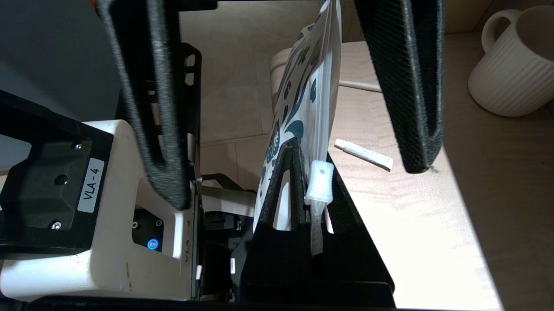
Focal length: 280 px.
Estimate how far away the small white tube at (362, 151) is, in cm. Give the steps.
Physical span ≈ 7.5 cm
Edges: (336, 140), (392, 165)
Apparent span = √((392 − 336)² + (165 − 140)²) = 61 px
Distance = focal length × physical span ÷ apparent span = 280 × 7.5 ÷ 61 = 34.4 cm
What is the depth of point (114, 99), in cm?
53.4
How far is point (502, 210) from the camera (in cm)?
32.3
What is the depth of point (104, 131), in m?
0.232
